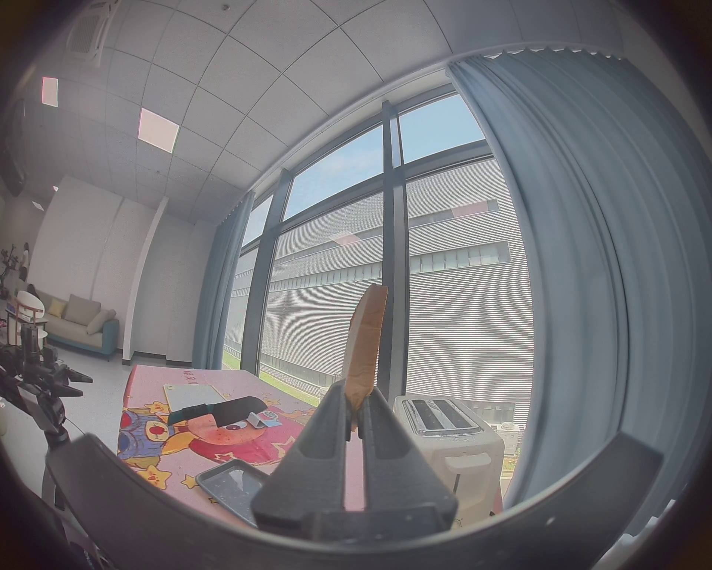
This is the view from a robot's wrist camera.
how far away is the spot at pixel [300, 228] from the camera in this shot

1.66 m

Can you tell me which is farther away, the spot at pixel [287, 226] or the spot at pixel [432, 362]?

the spot at pixel [287, 226]

Which one is closer up, the spot at pixel [239, 226] or the spot at pixel [220, 146]?

the spot at pixel [220, 146]

